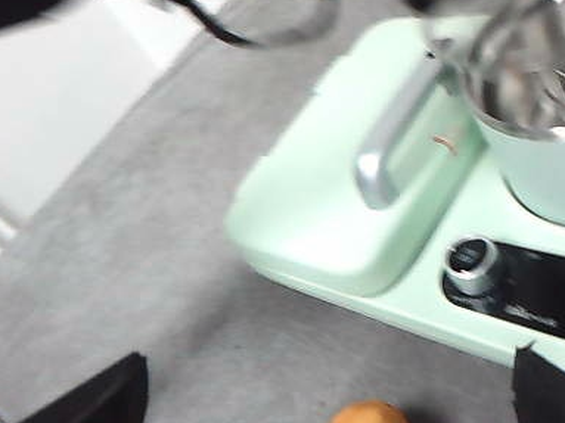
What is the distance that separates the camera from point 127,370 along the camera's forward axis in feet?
0.38

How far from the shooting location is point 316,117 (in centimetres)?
55.4

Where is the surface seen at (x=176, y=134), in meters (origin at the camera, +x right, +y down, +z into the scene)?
(-0.135, -0.098, 0.860)

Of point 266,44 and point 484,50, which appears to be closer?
point 484,50

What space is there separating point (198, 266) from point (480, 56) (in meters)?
0.36

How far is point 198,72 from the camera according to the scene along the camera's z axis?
94.4 centimetres

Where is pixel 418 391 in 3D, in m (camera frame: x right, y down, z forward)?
(0.091, 0.121, 0.440)

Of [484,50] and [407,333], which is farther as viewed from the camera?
[407,333]

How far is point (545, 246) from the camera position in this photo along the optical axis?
391mm

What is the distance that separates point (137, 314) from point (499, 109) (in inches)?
16.34

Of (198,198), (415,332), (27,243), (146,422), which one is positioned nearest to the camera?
(415,332)

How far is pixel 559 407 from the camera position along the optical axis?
3.78 inches

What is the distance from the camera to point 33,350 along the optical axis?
0.72 metres

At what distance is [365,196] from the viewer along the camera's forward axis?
1.432 ft

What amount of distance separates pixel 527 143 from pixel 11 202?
1.20 metres

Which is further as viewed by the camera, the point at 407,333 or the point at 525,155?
the point at 407,333

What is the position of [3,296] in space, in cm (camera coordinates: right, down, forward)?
(-33.4, 10.3, 82.8)

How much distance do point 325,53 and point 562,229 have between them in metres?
0.46

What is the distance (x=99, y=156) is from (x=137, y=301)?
12.94 inches

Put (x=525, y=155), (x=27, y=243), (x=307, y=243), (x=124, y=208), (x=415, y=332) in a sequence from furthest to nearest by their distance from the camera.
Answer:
(x=27, y=243)
(x=124, y=208)
(x=307, y=243)
(x=415, y=332)
(x=525, y=155)

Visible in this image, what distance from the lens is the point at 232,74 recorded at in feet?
2.91

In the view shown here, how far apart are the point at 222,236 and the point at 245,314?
0.12 m

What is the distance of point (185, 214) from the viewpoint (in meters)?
0.73
